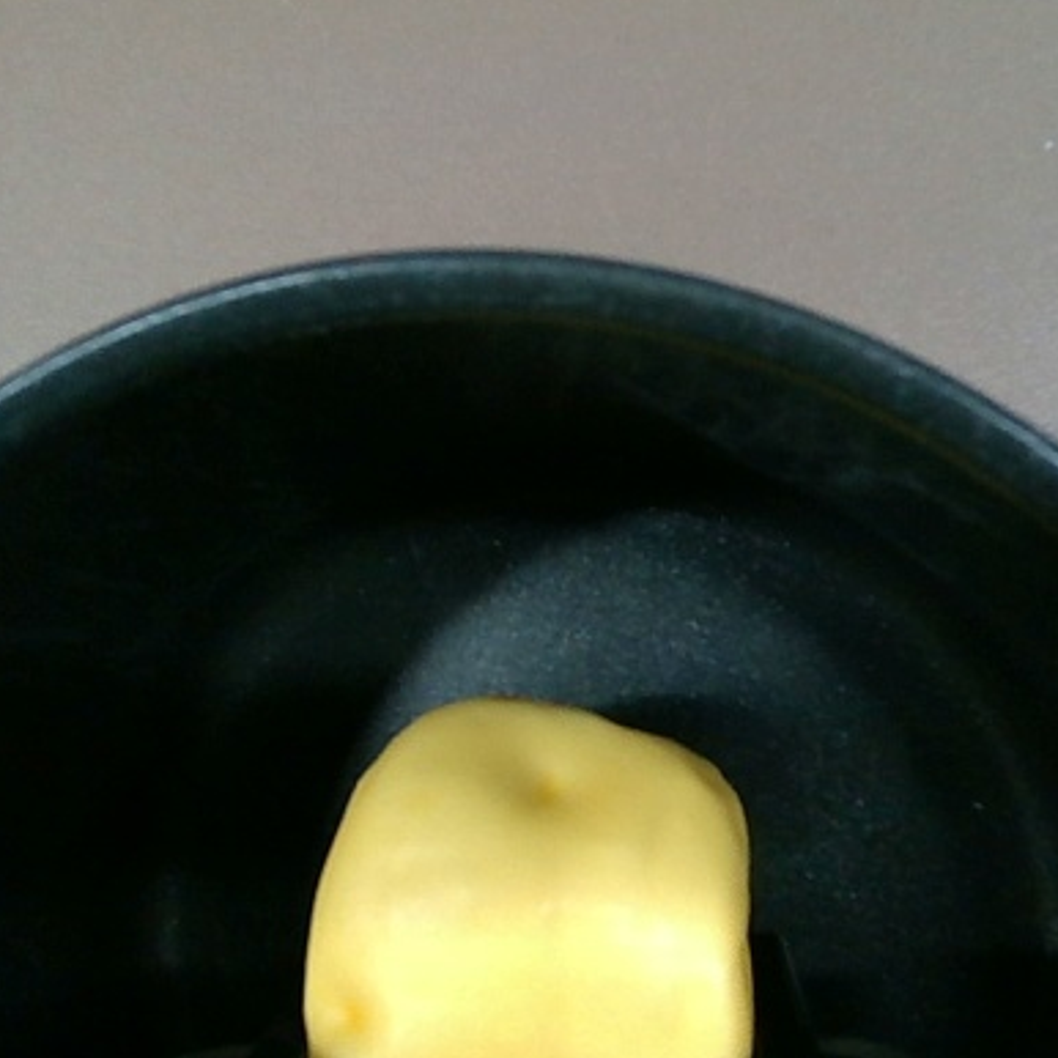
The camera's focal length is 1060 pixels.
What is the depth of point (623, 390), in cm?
10.7
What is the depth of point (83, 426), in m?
0.097
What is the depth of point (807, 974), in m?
0.166
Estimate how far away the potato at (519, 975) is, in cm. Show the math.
Actual span ≈ 5.1 cm
Edge pixels: (305, 975), (752, 975)
Span in the image = 752 - 305 = 447 px
Depth = focal length × actual span / span in the image = 1060 × 5.1 / 447 = 12.1 cm
